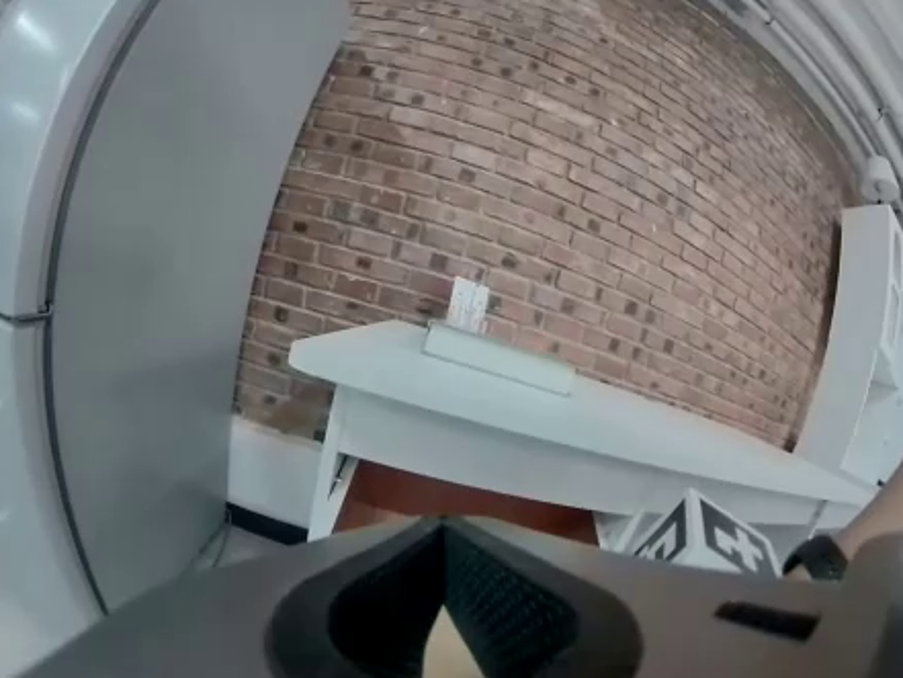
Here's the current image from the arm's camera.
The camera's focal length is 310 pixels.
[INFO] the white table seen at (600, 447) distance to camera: 0.194 metres
